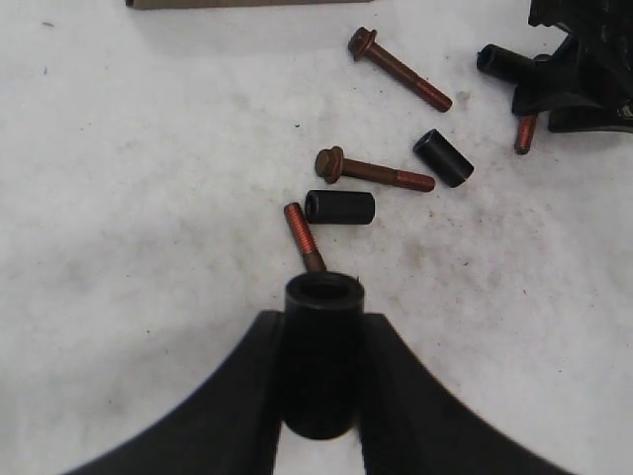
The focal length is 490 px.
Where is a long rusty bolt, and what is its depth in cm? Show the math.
Pixel: (363, 45)
Edge pixels: (354, 34), (430, 104)
Size in the image = √((430 − 354)² + (104 − 34)²) = 103 px
Physical size ≈ 6.4 cm
Depth = focal length × physical size ÷ size in the image = 490 × 6.4 ÷ 103 = 30.4 cm
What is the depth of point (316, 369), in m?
0.10
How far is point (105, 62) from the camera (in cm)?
23.9
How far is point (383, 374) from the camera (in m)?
0.09
